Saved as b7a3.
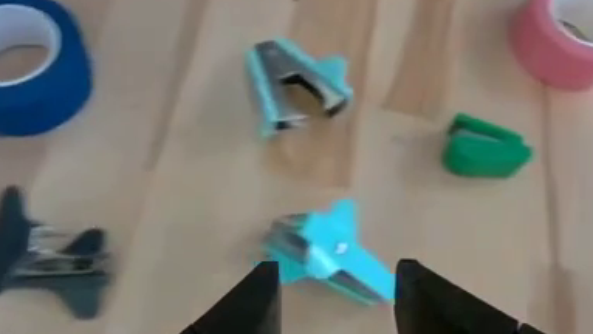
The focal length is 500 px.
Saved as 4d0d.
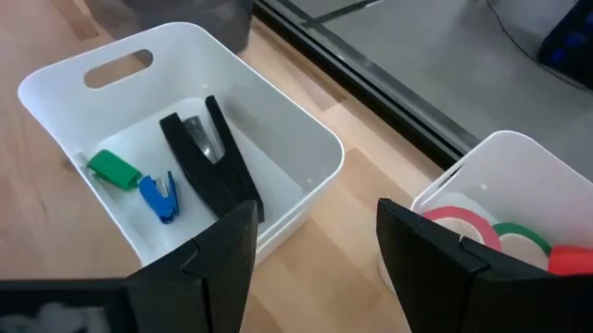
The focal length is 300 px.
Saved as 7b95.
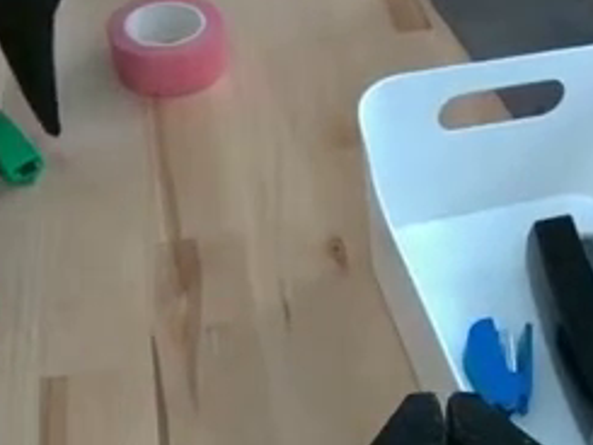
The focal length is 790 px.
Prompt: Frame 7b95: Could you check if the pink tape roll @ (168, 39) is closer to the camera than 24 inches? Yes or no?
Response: yes

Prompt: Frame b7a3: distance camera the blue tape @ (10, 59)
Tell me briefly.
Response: Somewhere near 9.4 inches.

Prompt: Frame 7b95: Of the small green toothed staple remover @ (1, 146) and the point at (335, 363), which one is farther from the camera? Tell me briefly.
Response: The small green toothed staple remover @ (1, 146).

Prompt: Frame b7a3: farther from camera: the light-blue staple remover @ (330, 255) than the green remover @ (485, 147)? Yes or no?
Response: no

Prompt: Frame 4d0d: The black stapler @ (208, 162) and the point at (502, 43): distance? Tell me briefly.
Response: 100.2 inches or so.

